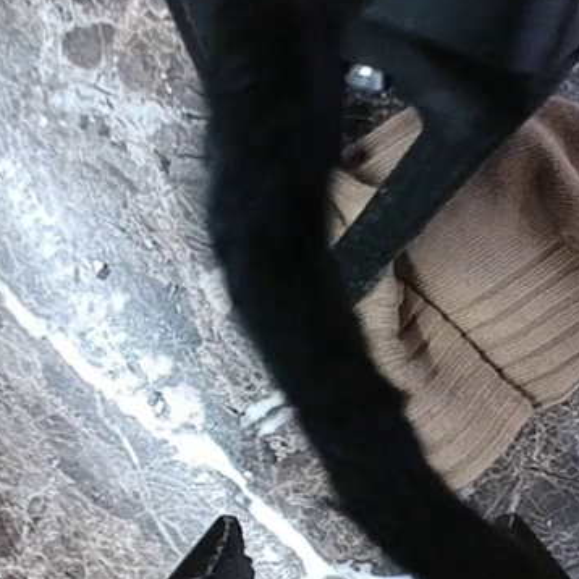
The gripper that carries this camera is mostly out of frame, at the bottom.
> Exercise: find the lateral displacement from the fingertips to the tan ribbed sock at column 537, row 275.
Looks like 44 millimeters to the right.
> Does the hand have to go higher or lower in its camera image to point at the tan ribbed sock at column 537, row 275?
It has to go up to point at the tan ribbed sock at column 537, row 275.
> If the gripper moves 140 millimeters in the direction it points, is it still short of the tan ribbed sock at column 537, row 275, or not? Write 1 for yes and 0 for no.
0
